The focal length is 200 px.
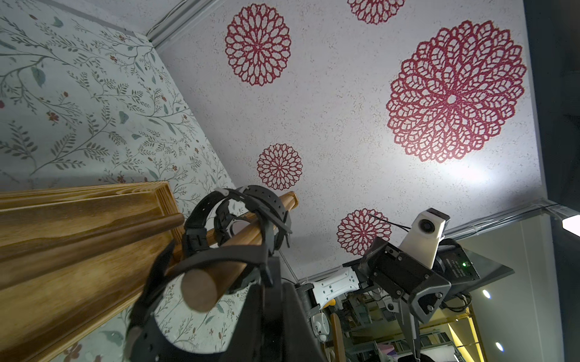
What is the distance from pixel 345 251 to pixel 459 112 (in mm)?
600

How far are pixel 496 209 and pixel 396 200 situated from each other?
33.8cm

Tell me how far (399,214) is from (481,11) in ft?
1.96

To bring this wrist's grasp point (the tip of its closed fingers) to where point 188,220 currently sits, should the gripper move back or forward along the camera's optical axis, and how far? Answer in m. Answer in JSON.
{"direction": "forward", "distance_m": 0.068}

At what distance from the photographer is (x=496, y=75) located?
0.58m

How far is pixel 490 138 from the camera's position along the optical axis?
2.109ft

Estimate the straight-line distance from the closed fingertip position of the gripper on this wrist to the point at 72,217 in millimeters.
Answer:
306

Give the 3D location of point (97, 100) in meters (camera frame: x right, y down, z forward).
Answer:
(-0.313, -0.130, 0.356)

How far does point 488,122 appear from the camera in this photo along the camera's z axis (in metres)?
0.63

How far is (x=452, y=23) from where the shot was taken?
0.56m

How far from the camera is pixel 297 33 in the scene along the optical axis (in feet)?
1.99

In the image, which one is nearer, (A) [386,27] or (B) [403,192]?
(A) [386,27]

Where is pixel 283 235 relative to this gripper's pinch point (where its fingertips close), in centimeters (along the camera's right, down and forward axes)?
(0.7, 0.2, 10.7)

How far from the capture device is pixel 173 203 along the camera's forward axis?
383mm

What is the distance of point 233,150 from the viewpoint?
0.75m

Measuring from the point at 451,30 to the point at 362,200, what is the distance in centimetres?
53.0

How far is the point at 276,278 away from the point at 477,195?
947 mm

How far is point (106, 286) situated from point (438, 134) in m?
0.88

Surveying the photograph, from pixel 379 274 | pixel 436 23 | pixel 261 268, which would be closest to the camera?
pixel 261 268

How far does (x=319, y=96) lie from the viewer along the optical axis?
2.163 ft

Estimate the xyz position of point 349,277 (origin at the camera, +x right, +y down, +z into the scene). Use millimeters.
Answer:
(216, 272, 595)

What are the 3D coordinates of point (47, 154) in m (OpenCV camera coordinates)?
(-0.292, -0.030, 0.258)

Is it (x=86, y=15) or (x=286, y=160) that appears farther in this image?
(x=286, y=160)

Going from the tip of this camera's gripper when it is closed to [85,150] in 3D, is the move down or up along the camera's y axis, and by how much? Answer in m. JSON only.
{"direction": "up", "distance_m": 0.091}

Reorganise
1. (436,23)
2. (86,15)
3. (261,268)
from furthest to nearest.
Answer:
(436,23) > (86,15) > (261,268)

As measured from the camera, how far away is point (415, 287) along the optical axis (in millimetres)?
308

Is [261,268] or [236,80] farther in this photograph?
[236,80]
